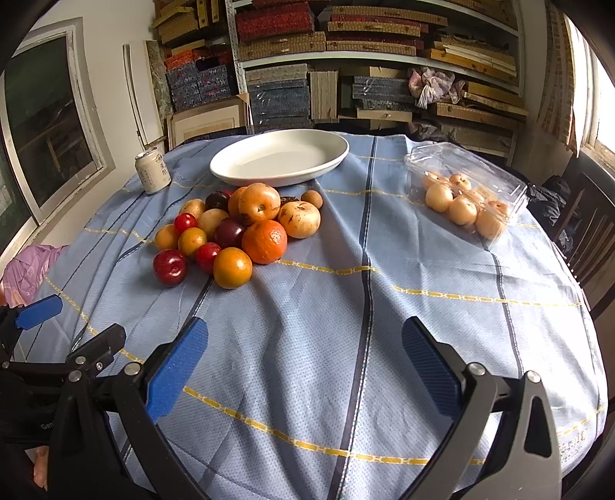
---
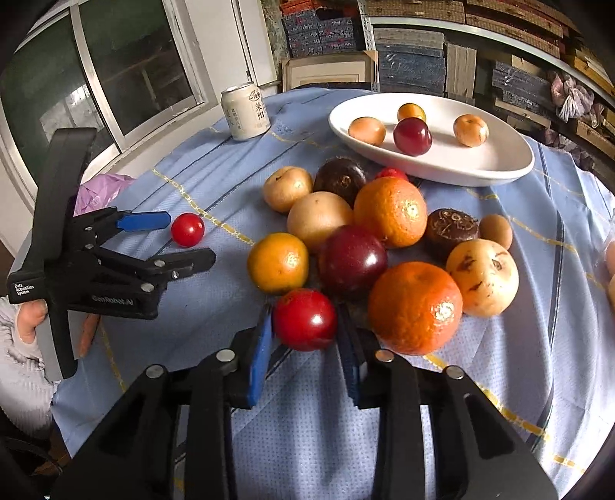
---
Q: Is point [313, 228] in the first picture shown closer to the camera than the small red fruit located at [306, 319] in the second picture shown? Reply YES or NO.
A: NO.
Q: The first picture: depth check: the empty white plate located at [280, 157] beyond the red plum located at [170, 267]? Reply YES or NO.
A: YES.
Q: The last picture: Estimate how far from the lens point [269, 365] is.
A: ~5 inches.
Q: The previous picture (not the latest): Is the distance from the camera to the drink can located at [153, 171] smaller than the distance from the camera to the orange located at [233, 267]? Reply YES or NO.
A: NO.
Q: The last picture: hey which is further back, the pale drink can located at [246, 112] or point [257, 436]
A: The pale drink can located at [246, 112].
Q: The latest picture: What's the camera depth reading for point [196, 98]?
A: ~43 inches.
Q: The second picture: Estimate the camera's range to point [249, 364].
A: ~3 inches.
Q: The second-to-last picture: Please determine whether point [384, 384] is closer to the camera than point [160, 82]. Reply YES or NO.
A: YES.
